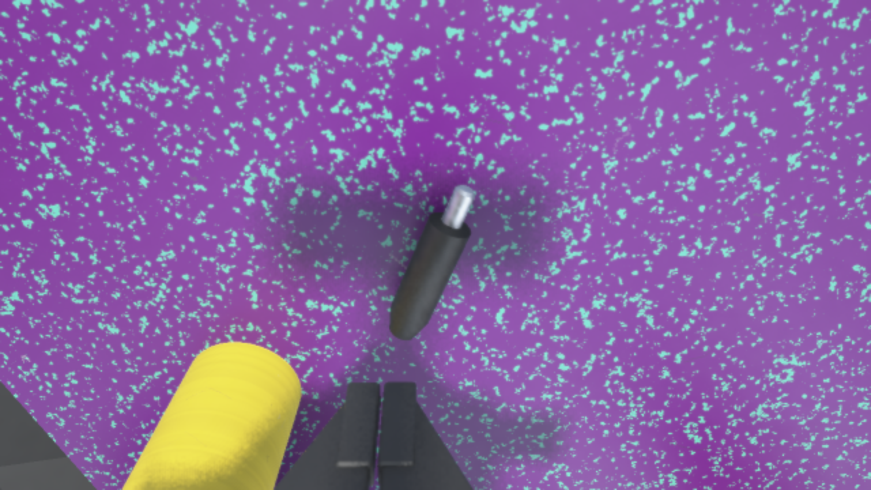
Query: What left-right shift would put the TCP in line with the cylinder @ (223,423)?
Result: 1.7 in to the left
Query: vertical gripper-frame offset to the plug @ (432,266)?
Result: 0.5 in up
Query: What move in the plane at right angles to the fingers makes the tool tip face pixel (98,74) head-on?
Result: 2.7 in to the left; 2.3 in up
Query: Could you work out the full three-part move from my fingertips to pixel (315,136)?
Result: 0.7 in to the left; 1.7 in up; 1.8 in forward
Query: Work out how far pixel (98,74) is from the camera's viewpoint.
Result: 5.8 in
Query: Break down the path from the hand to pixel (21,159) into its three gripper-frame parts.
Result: 3.8 in to the left; 1.4 in up; 1.9 in forward
